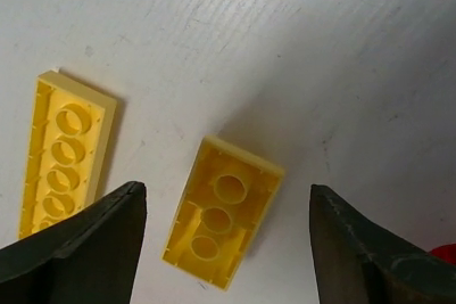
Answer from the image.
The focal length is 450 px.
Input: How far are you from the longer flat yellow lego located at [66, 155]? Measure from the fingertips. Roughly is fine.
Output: 3 inches
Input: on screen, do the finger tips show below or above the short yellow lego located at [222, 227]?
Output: above
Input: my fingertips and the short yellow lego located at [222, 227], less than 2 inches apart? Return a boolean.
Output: true
